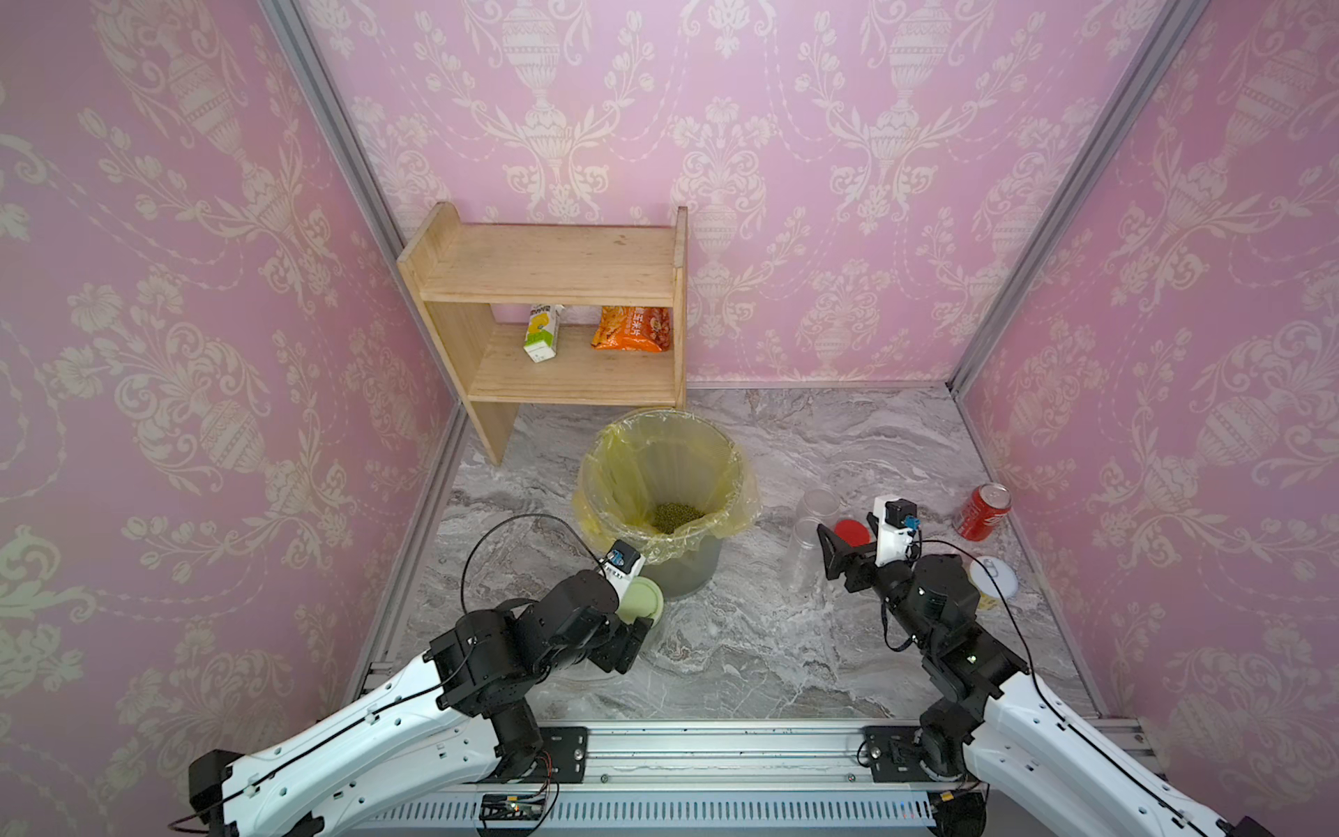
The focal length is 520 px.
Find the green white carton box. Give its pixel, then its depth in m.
(540, 343), 0.943 m
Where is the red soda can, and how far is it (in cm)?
(987, 505), 90.0 cm
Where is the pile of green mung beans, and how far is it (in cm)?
(664, 515), 98.5 cm
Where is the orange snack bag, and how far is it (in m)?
(621, 328), 0.966 m
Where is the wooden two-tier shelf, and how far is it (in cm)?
(523, 314), 99.0 cm
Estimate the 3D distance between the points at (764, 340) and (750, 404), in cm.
14.7
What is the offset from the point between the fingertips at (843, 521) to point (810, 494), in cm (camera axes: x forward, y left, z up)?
10.8, 2.5, 2.8
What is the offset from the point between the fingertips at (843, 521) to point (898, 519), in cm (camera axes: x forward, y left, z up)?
-14.1, -2.6, 2.6
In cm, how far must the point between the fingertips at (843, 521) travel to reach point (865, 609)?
20.6
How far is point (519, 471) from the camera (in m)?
1.082
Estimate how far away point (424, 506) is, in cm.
108.7
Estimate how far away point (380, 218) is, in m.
0.915
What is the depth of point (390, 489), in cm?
99.1
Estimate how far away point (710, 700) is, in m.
0.803
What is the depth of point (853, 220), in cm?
94.2
